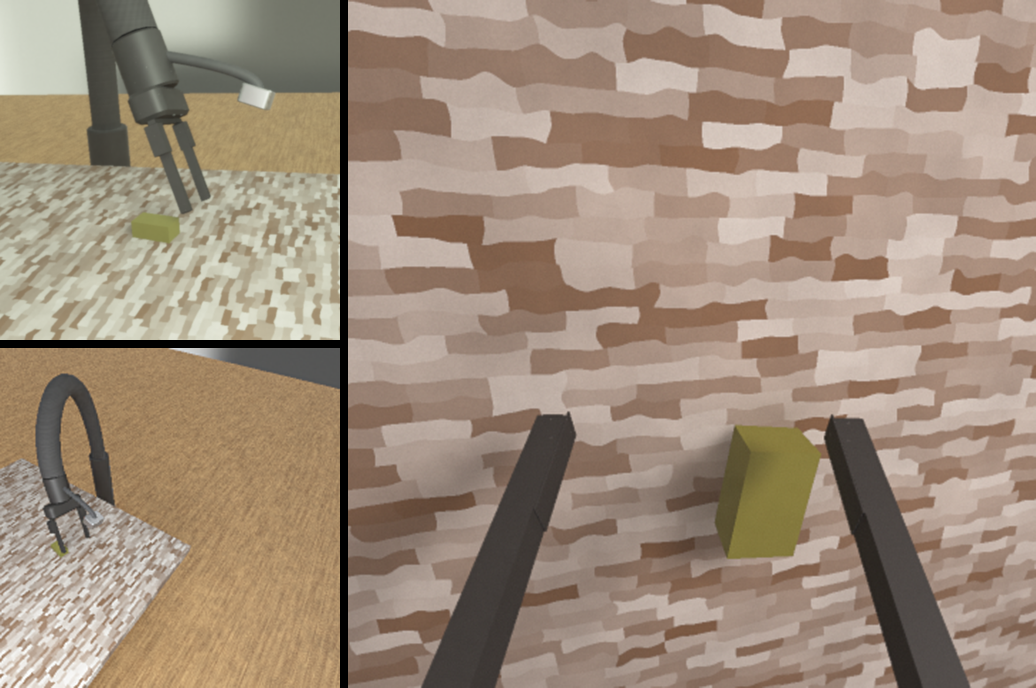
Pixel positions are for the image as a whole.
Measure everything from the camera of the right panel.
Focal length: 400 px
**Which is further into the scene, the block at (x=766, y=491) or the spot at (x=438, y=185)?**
My answer is the block at (x=766, y=491).

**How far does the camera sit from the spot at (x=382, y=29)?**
4.5 inches.

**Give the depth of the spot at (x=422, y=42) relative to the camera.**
Looks like 4.6 inches.

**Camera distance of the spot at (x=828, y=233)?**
It's about 6.2 inches away.

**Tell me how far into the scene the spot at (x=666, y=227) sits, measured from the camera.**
I'd estimate 5.7 inches.

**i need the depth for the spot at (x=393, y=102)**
4.7 inches, roughly.

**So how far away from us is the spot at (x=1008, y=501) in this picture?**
The camera is 9.0 inches from the spot at (x=1008, y=501).

